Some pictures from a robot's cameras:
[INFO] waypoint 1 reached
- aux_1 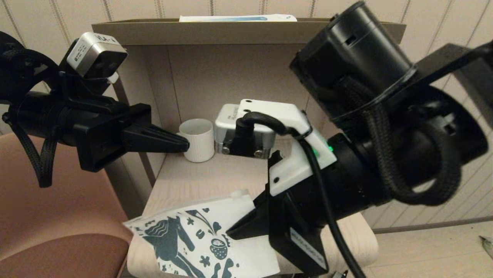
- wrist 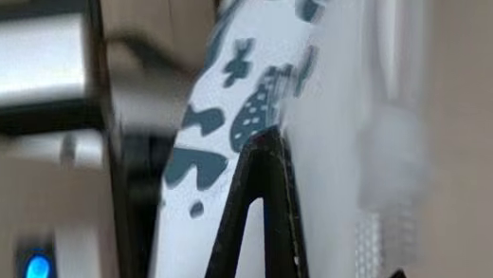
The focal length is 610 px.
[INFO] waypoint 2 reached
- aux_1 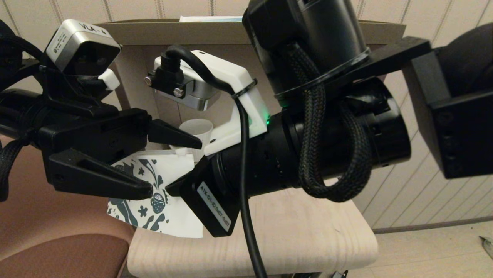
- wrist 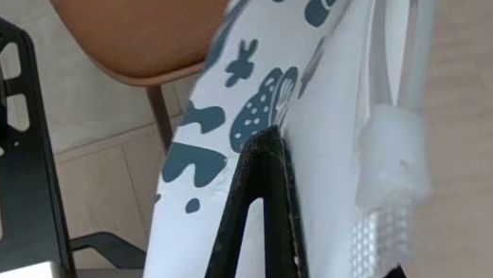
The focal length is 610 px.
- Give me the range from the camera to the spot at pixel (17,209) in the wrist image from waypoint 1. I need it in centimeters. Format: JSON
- {"estimate_cm": 28.0}
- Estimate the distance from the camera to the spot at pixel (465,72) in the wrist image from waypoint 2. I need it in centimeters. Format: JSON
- {"estimate_cm": 31.9}
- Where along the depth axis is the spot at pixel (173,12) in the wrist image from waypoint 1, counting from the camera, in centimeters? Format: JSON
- {"estimate_cm": 111.0}
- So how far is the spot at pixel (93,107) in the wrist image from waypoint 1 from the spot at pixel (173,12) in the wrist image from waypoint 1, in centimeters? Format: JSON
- {"estimate_cm": 69.9}
